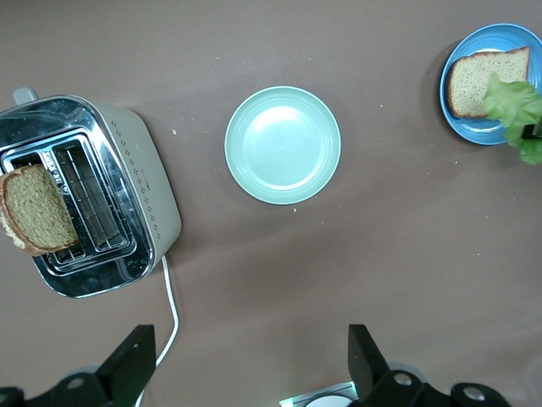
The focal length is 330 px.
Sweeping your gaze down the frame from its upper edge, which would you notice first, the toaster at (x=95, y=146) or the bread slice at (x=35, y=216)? the toaster
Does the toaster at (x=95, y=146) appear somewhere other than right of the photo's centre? yes
